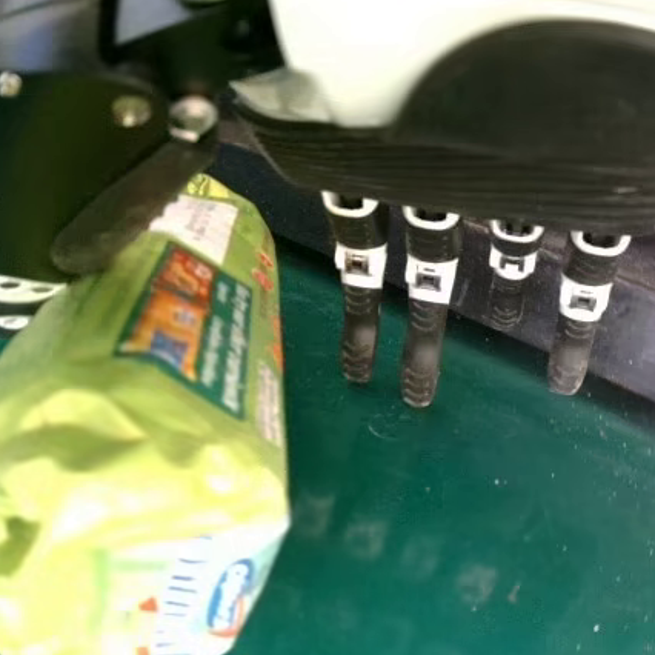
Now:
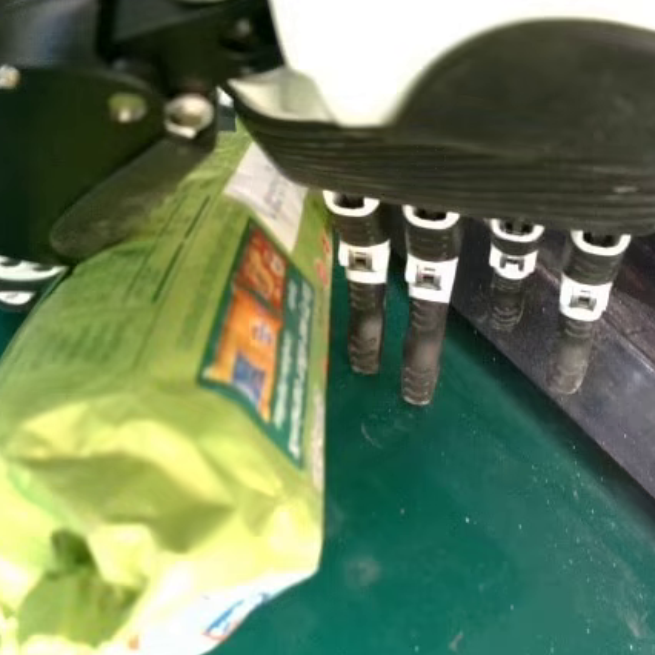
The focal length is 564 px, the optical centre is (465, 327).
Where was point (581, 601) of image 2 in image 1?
[635, 526]
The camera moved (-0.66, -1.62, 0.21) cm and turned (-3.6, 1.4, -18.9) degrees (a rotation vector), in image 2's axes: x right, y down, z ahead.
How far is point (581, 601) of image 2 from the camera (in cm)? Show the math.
Same point in image 1: (635, 526)
Lens distortion: too large to triangulate
Estimated depth ~ 11.2 cm
